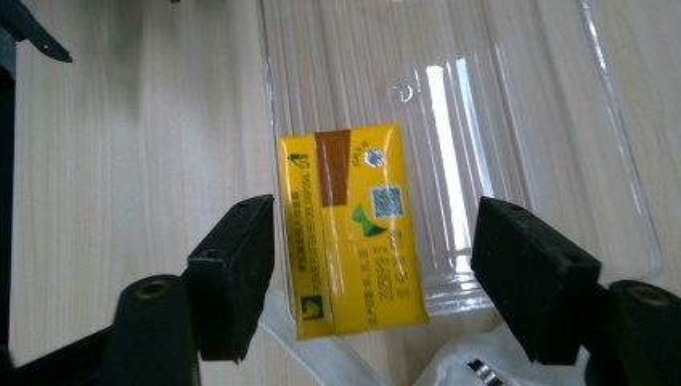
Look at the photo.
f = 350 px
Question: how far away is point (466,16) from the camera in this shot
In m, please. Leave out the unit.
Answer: 0.247

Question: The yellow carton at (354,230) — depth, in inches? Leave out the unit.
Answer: 4.2

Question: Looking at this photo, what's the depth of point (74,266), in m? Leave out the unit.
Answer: 0.214

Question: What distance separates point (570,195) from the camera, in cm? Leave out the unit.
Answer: 22.4

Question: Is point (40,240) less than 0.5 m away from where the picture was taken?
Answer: yes

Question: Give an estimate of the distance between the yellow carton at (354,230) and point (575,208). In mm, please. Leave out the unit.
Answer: 187

